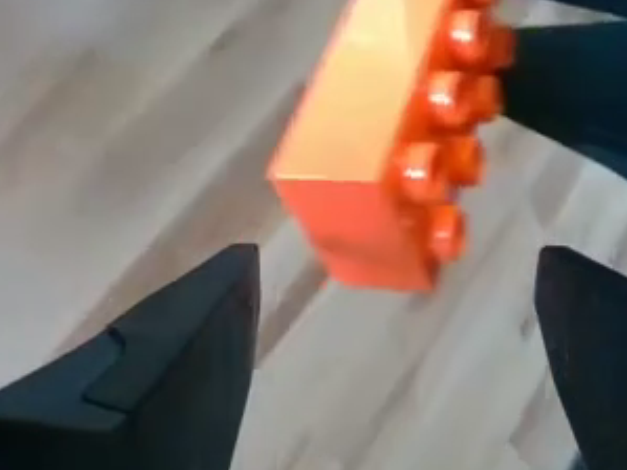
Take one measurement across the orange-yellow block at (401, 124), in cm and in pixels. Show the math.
Physical span ≈ 3.5 cm
Edges: (312, 82), (482, 163)
Apparent span = √((482 − 312)² + (163 − 82)²) = 188 px
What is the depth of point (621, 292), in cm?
8.8
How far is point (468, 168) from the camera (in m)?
0.125
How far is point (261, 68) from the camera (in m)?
0.308
